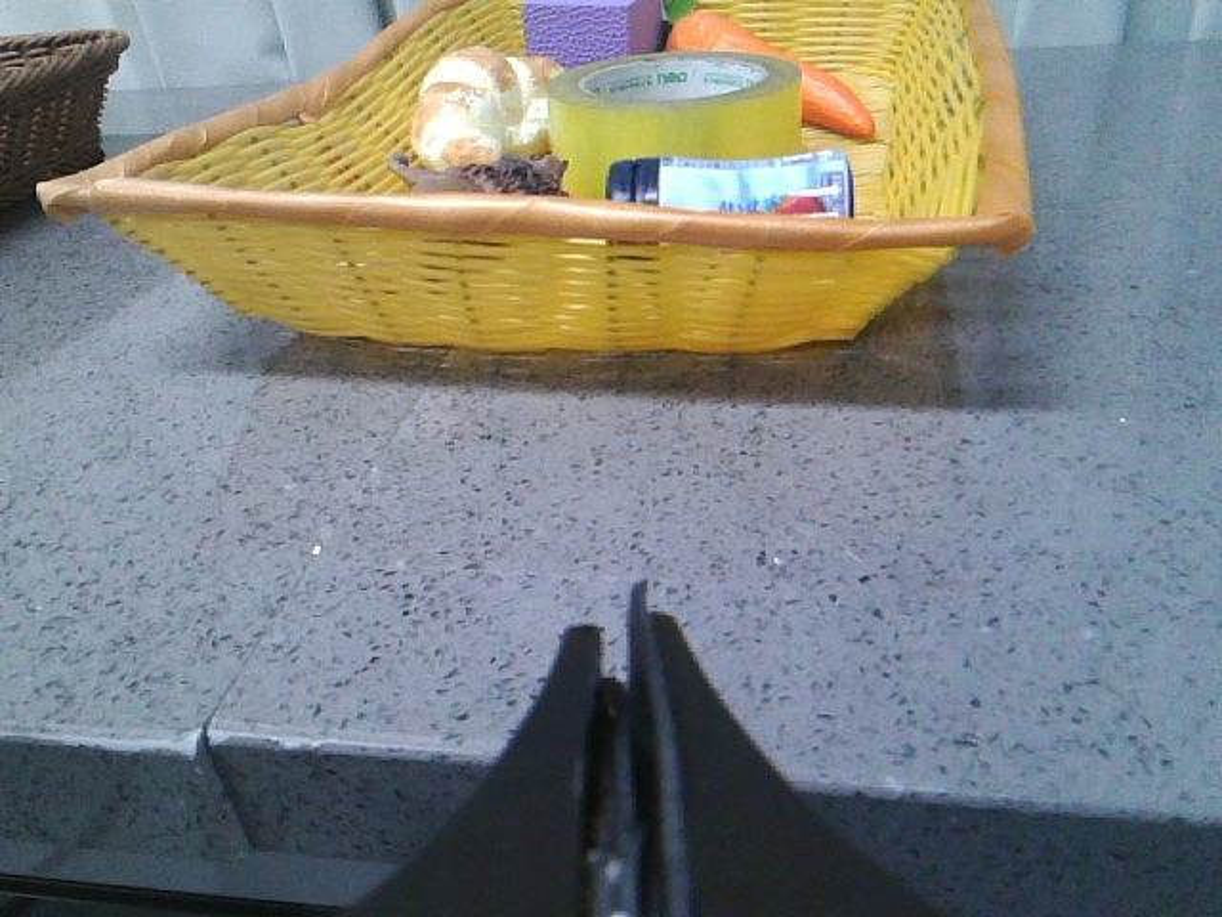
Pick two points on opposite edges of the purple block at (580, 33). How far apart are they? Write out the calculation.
Actual size ≈ 7.7 cm
Edges: (526, 33), (661, 33)
Apparent size = 661 − 526 = 135 px
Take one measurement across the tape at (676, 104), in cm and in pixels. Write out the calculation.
Actual size ≈ 10.3 cm
Edges: (553, 140), (798, 83)
Apparent size = √((798 − 553)² + (140 − 83)²) = 252 px
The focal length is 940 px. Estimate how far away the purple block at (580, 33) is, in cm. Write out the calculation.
Depth = focal length × actual size ÷ apparent size = 940 × 7.7 ÷ 135 = 53.6 cm
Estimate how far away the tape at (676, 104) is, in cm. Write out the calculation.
Depth = focal length × actual size ÷ apparent size = 940 × 10.3 ÷ 252 = 38.4 cm
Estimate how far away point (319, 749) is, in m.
0.19
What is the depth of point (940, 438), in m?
0.27
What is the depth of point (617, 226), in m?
0.25
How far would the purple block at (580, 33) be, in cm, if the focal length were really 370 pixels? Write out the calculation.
Depth = focal length × actual size ÷ apparent size = 370 × 7.7 ÷ 135 = 21.1 cm
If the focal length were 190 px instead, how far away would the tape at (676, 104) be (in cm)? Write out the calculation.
Depth = focal length × actual size ÷ apparent size = 190 × 10.3 ÷ 252 = 7.8 cm
